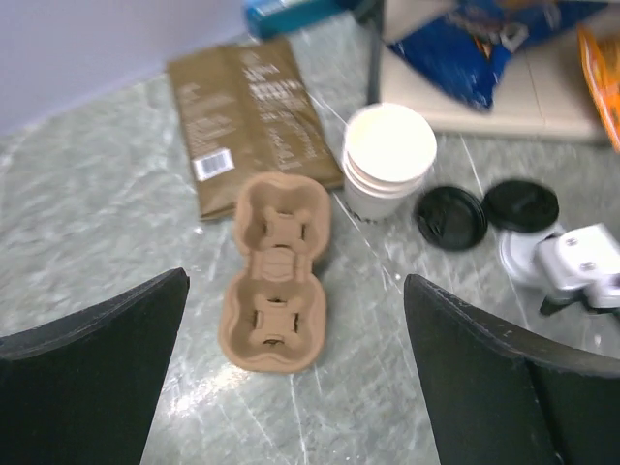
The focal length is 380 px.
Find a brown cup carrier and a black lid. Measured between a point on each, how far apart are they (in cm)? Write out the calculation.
Brown cup carrier: pixel (272, 326), depth ≈ 41.8 cm
Black lid: pixel (449, 215), depth ≈ 49.2 cm
Difference across the image ≈ 25.6 cm
Depth difference = 49.2 − 41.8 = 7.4 cm
Straight-line distance = √(difference across the image² + depth difference²) = √(25.6² + 7.4²) = 26.6 cm
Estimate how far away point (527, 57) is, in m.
0.571
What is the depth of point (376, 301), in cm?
45.7
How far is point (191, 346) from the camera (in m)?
0.435
